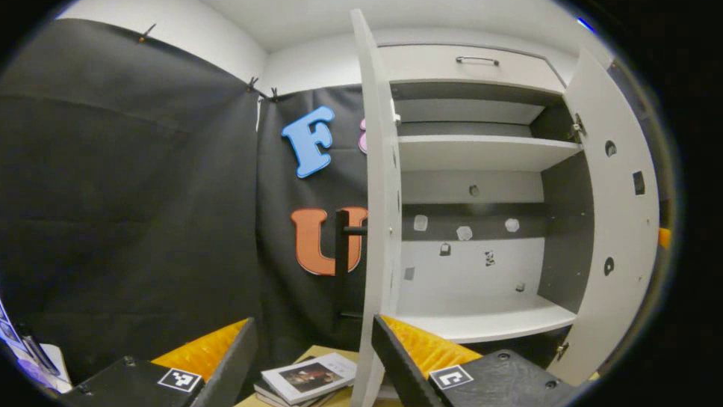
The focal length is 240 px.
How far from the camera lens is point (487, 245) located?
23.89 inches

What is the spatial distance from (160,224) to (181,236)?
0.282 ft

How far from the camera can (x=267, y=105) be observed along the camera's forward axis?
1.034 meters

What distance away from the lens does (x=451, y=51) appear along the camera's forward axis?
17.55 inches

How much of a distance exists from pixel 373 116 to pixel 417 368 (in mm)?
198

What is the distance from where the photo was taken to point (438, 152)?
50.7 cm

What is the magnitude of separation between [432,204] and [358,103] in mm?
640

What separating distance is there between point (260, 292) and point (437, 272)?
0.753 metres

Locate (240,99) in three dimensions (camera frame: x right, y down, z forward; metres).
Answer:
(-0.529, -0.560, 0.902)

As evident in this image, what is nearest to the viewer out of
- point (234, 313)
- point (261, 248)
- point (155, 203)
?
point (155, 203)

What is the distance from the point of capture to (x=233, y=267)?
0.782 metres

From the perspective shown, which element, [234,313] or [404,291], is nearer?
[404,291]

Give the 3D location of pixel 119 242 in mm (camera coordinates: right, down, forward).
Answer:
(-638, 115, 382)

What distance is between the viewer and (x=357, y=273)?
0.878 m

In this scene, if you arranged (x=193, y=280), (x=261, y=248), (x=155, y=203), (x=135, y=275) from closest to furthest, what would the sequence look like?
1. (x=135, y=275)
2. (x=155, y=203)
3. (x=193, y=280)
4. (x=261, y=248)

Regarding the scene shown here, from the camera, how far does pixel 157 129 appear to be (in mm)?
511

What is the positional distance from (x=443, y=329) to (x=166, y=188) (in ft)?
2.851

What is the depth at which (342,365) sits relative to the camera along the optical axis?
49.6cm

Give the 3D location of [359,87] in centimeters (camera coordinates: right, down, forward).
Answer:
(1.5, -61.0, 99.9)

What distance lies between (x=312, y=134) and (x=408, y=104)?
535 millimetres

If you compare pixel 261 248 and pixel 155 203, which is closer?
pixel 155 203

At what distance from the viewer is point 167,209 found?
551 millimetres

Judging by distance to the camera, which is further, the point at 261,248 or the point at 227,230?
the point at 261,248
